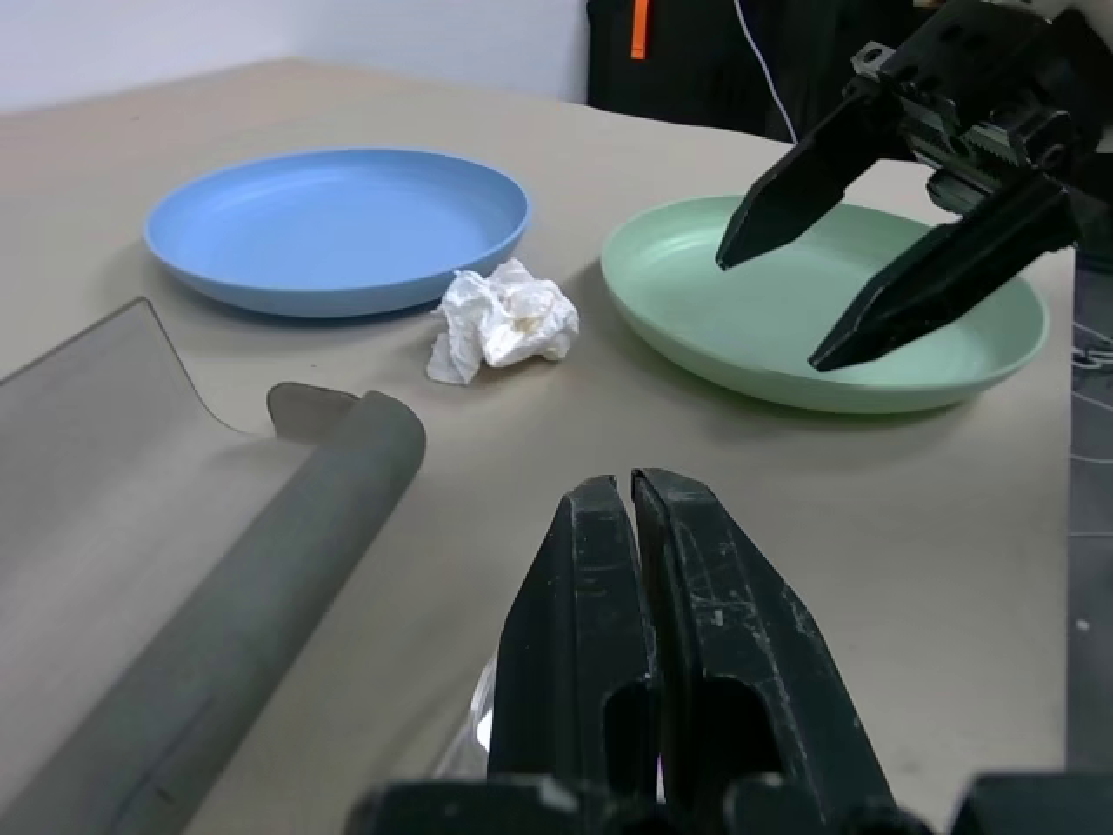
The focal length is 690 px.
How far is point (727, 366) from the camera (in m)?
0.25
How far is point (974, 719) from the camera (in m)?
0.17
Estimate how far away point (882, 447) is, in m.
0.24
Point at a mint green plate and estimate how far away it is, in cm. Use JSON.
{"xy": [727, 334], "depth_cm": 29.4}
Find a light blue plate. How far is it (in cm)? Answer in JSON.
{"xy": [350, 230], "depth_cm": 35.4}
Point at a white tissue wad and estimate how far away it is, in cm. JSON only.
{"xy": [508, 317], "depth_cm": 26.0}
